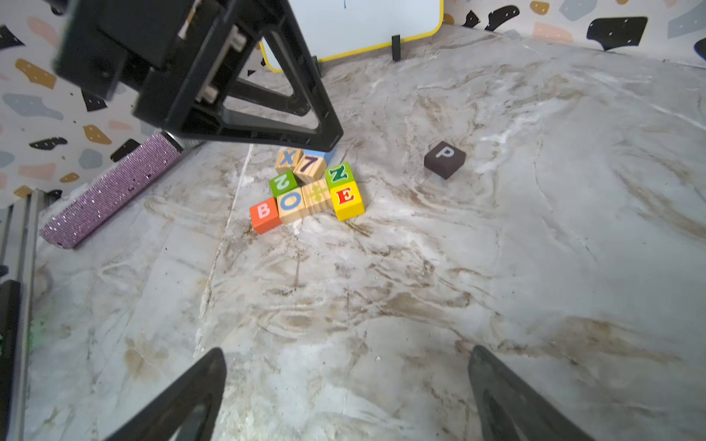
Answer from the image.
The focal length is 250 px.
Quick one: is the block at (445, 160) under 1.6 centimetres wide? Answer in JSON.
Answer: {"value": false}
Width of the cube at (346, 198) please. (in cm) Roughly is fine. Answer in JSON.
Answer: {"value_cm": 3}
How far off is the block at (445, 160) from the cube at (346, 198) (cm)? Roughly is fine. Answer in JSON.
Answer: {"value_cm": 11}
